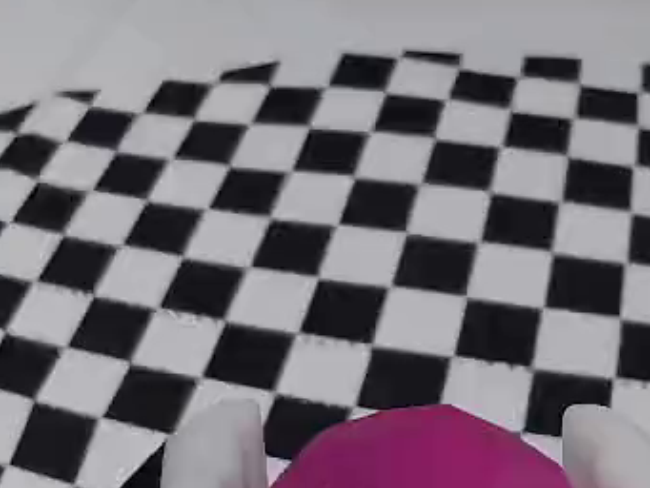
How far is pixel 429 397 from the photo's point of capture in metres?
0.248

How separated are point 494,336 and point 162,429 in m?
0.086

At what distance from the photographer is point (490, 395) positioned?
0.247 metres

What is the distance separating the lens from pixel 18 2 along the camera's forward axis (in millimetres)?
404

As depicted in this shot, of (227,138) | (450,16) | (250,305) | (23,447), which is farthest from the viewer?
(450,16)

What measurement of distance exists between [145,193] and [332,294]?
7.2cm

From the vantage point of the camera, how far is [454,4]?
37.1cm

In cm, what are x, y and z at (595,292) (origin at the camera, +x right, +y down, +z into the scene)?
(7.0, 1.3, 26.7)

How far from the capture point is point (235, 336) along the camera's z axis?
0.875 feet

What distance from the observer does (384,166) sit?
30.8 centimetres

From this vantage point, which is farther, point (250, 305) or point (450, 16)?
point (450, 16)

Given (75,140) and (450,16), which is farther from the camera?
(450,16)

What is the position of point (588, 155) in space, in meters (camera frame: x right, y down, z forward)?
(0.078, -0.027, 0.306)

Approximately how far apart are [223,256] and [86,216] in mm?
48

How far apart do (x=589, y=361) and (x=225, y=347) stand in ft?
0.299

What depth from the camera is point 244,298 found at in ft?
0.907

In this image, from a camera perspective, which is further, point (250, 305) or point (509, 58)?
point (509, 58)

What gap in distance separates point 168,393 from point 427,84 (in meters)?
0.140

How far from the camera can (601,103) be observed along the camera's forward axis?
1.061ft

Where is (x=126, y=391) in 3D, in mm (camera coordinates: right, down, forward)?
(-51, 37, 256)

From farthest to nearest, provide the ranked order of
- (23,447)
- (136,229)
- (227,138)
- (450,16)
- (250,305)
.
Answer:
(450,16) > (227,138) > (136,229) > (250,305) > (23,447)

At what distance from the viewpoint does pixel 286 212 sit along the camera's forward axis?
0.299 metres

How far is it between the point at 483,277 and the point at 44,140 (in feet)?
0.504
